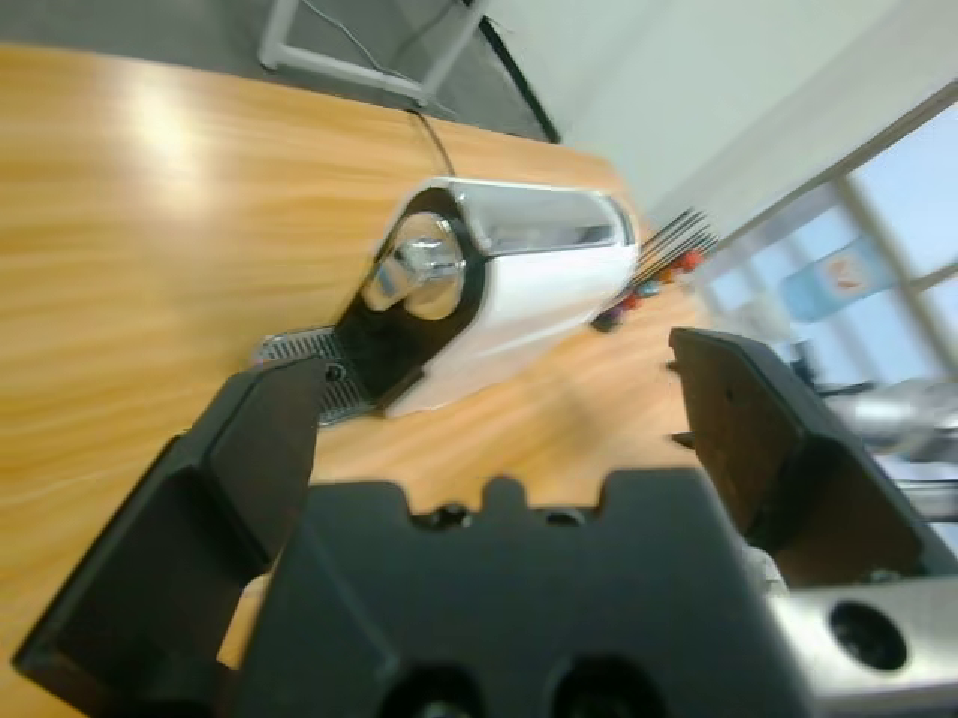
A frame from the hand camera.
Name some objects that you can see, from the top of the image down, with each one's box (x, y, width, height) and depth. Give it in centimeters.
- white metal stand: [259, 0, 232, 105], 150.7 cm
- white coffee machine: [257, 177, 382, 246], 26.2 cm

